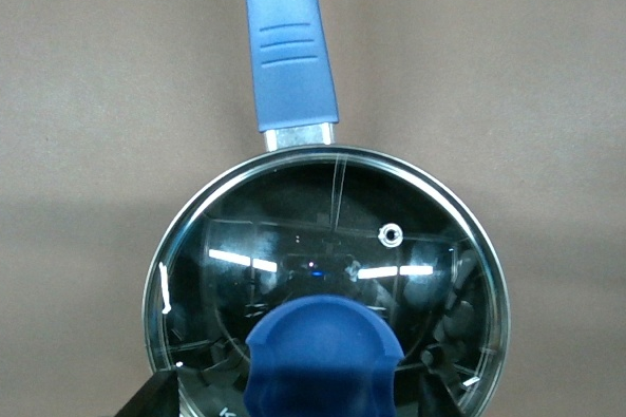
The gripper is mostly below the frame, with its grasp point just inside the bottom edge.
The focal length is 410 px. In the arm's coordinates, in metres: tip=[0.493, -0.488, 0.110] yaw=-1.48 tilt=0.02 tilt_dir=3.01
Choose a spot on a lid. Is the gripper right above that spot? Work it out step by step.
Lid: pixel (348, 224)
Where the gripper would land: (299, 396)
Offset right in the image ≈ 0.022 m
Offset up in the image ≈ 0.067 m
Image right, in the arm's axes = (cos(yaw), sin(yaw)) = (cos(-1.48), sin(-1.48)) = (0.091, -0.996)
Image up, in the arm's axes = (-sin(yaw), cos(yaw)) = (0.996, 0.091)
Move = offset right × image right + offset up × image up = 0.022 × (0.091, -0.996) + 0.067 × (0.996, 0.091) = (0.069, -0.016) m
Goal = tip + move = (0.493, -0.488) + (0.069, -0.016) = (0.562, -0.504) m
Length of the move = √(0.069² + (-0.016)²) = 0.071 m
Lined up (within 0.02 m)? 0.071 ≥ 0.02, so no
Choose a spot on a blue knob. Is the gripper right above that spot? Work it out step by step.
Blue knob: pixel (325, 354)
Where the gripper would land: (299, 396)
Offset right in the image ≈ 0.011 m
Offset up in the image ≈ 0.025 m
Image right, in the arm's axes = (cos(yaw), sin(yaw)) = (cos(-1.48), sin(-1.48)) = (0.091, -0.996)
Image up, in the arm's axes = (-sin(yaw), cos(yaw)) = (0.996, 0.091)
Move = offset right × image right + offset up × image up = 0.011 × (0.091, -0.996) + 0.025 × (0.996, 0.091) = (0.026, -0.009) m
Goal = tip + move = (0.493, -0.488) + (0.026, -0.009) = (0.519, -0.497) m
Length of the move = √(0.026² + (-0.009)²) = 0.028 m
Lined up (within 0.02 m)? 0.028 ≥ 0.02, so no
